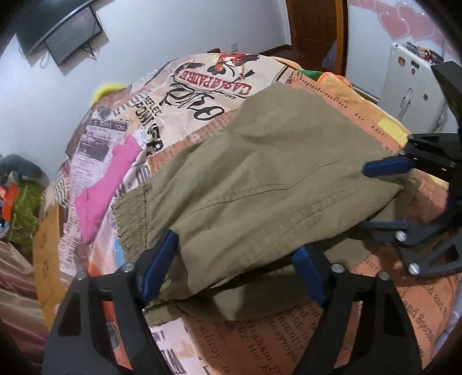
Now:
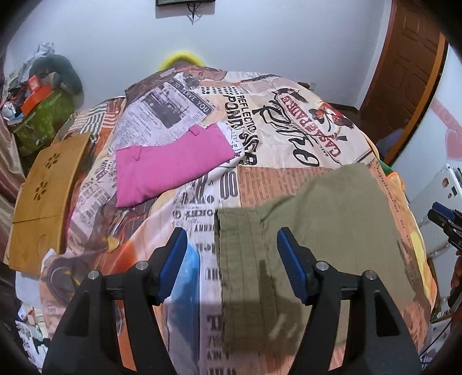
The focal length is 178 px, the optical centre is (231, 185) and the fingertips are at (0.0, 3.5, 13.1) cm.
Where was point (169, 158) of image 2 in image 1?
[105, 184]
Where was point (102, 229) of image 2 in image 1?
[82, 266]
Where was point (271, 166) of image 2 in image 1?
[177, 140]
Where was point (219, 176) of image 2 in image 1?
[133, 176]
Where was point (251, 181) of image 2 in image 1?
[161, 164]
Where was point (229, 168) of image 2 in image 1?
[139, 165]
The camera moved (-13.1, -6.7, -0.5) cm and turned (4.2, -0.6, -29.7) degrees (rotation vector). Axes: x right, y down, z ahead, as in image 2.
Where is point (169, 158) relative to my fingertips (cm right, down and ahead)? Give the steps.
Same point in image 1: (105, 184)
Lens distortion: too large to triangulate
Depth ~ 34.8 cm
Right of the camera ~ -12.8 cm
Down from the camera ~ -5.6 cm
Offset = (right, down, depth) - fingertips = (-12.8, -5.6, 34.8) - (0.0, 3.5, 13.1) = (-12.8, -9.1, 21.7) cm
Is that point where the fingertips would close? no
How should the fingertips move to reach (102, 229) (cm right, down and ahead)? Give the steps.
Same point in image 1: (82, 266)
Lens distortion: too large to triangulate
Depth ~ 24.3 cm
Right of the camera ~ -22.7 cm
Down from the camera ~ 7.6 cm
Offset = (right, down, depth) - fingertips = (-22.7, 7.6, 24.3) - (0.0, 3.5, 13.1) = (-22.7, 4.1, 11.2) cm
Is that point where the fingertips would close? no
